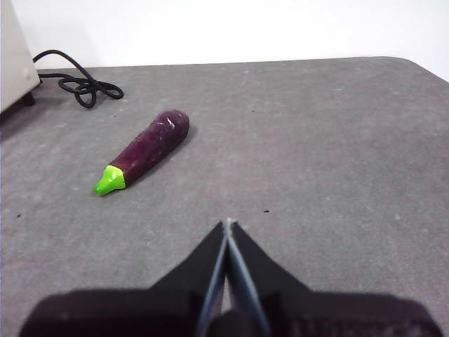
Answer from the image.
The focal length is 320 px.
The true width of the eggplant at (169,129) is 3.6 centimeters.
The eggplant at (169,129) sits 39.1 centimeters from the camera.
